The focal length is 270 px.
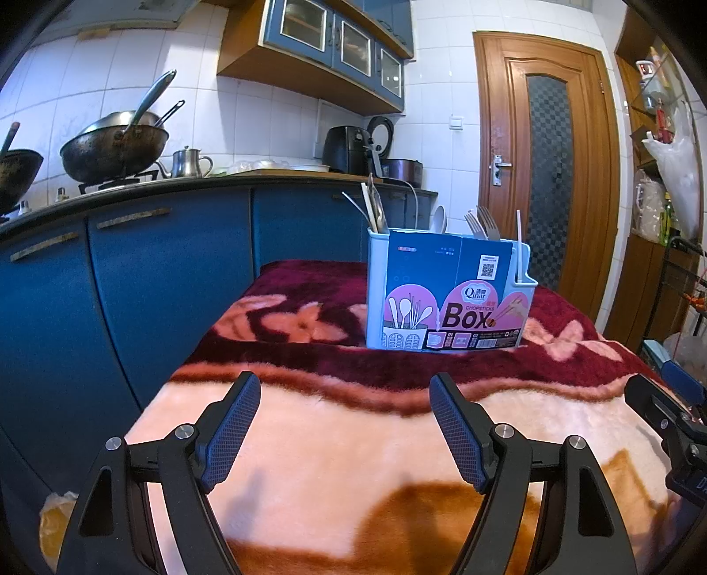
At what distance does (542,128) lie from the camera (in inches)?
37.79

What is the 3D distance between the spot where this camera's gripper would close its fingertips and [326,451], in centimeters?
6.4

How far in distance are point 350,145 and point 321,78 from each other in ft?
1.214

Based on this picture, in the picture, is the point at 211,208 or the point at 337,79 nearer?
the point at 211,208

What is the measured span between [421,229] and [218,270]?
1190 millimetres

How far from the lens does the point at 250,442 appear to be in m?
0.154

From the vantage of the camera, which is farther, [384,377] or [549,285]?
[549,285]

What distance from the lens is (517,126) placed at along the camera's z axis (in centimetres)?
103.8

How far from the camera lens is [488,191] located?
1280mm

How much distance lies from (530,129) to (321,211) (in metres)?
1.283

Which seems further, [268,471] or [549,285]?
[549,285]

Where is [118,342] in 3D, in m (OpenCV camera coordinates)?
(-0.444, 0.077, 0.388)

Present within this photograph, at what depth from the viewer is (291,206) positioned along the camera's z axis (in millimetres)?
684

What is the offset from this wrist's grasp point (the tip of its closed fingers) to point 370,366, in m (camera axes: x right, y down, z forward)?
(0.021, 0.022, 0.108)

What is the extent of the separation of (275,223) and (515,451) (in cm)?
68.6

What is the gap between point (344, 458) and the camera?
0.149 metres

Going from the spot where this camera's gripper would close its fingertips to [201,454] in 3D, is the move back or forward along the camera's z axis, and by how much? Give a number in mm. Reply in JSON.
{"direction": "back", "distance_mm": 68}

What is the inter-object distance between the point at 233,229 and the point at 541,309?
2.066 feet

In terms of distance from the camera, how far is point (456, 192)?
1411mm

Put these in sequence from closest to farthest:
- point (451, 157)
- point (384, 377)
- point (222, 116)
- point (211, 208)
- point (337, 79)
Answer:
point (384, 377) → point (211, 208) → point (222, 116) → point (337, 79) → point (451, 157)

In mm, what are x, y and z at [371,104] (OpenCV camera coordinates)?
(143, -1149, 1279)

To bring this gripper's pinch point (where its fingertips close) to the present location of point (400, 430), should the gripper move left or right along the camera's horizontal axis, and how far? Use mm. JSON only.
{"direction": "right", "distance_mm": 37}

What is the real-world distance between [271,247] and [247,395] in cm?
61.5

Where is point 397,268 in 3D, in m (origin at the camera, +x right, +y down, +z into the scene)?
(0.044, -0.030, 0.237)

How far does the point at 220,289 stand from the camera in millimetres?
573

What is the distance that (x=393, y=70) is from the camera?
46.22 inches

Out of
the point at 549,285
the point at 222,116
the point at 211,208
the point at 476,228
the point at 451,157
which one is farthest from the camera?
the point at 451,157
